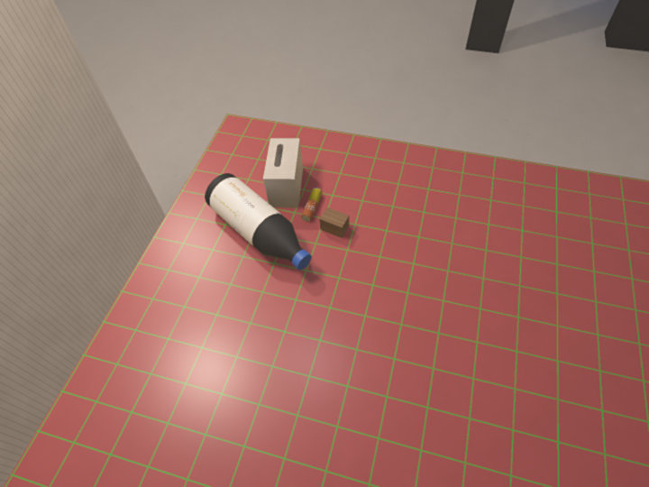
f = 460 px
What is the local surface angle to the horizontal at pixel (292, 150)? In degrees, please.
1 deg.
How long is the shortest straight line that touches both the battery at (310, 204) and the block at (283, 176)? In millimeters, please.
15 mm.
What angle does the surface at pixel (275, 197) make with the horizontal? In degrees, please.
90 deg.
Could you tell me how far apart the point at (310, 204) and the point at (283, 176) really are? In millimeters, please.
72 mm.
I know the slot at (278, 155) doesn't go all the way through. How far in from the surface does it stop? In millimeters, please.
23 mm.
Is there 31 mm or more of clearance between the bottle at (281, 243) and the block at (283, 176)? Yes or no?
No.
